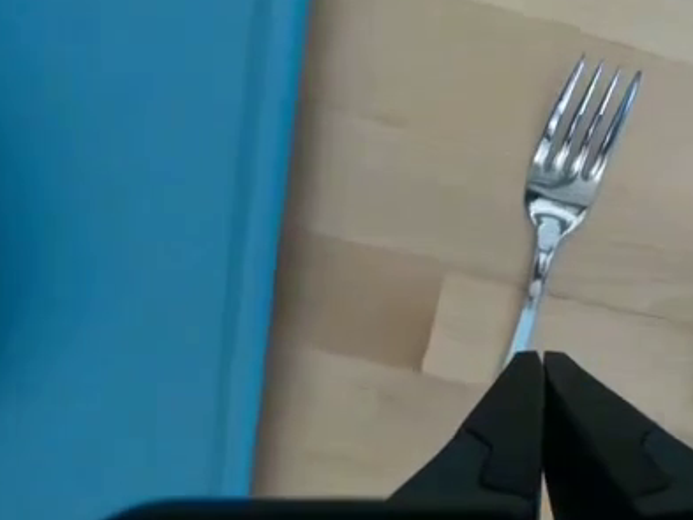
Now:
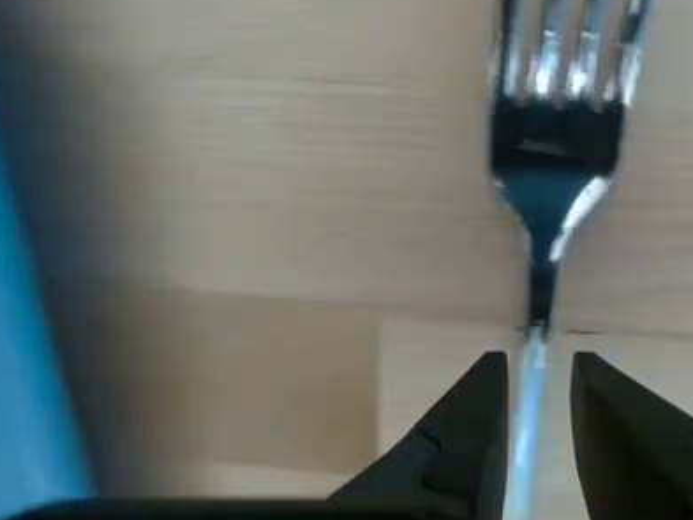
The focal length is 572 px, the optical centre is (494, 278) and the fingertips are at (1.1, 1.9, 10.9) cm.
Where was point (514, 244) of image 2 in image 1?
[527, 239]
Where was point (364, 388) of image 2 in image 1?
[425, 313]
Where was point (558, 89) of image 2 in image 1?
[566, 165]
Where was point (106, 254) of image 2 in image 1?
[298, 212]
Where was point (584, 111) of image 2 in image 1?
[578, 179]
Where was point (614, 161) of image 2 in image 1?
[588, 207]
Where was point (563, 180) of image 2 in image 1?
[560, 212]
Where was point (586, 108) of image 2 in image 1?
[579, 177]
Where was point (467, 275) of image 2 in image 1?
[498, 252]
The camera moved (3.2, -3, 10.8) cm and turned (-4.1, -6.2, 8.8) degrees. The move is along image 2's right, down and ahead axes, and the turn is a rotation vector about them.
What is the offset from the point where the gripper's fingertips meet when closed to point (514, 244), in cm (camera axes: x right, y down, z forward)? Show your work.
Same point in image 1: (527, 239)
Lens distortion: small
With the camera's turn undone = (527, 239) rotated by (4.1, 6.2, -8.8) degrees = (580, 188)
Parallax in x = 580 - 514 = 66 px
Pixels from centre = 580 - 494 = 86 px
Depth = (focal length * move right - pixels from centre * move ahead) / parallax = (572 * 3.2 - 86 * 10.8) / 66 = (1830.4 - 928.8) / 66 = 901.6 / 66 = 13.7 cm
Right of the camera = (x - centre x) * depth / focal length = (514 - 494) * 13.7 / 572 = 0.5 cm
Down from the camera = (y - centre y) * depth / focal length = (244 - 278) * 13.7 / 572 = -0.8 cm
Offset = (right, down, depth) - fingertips = (0.5, -0.8, 13.7) - (1.1, 1.9, 10.9) = (-0.6, -2.7, 2.8) cm
Between the fingers? no
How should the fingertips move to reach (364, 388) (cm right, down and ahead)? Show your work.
Same point in image 1: (425, 313)
Lens distortion: small
With the camera's turn undone = (425, 313) rotated by (4.1, 6.2, -8.8) degrees = (490, 277)
Parallax in x = 490 - 364 = 126 px
Pixels from centre = 490 - 494 = -4 px
Depth = (focal length * move right - pixels from centre * move ahead) / parallax = (572 * 3.2 - (-4) * 10.8) / 126 = (1830.4 - (-43.2)) / 126 = 1873.6 / 126 = 14.9 cm
Right of the camera = (x - centre x) * depth / focal length = (364 - 494) * 14.9 / 572 = -3.4 cm
Down from the camera = (y - centre y) * depth / focal length = (388 - 278) * 14.9 / 572 = 2.9 cm
Offset = (right, down, depth) - fingertips = (-3.4, 2.9, 14.9) - (1.1, 1.9, 10.9) = (-4.5, 1.0, 4.0) cm
Between the fingers? no
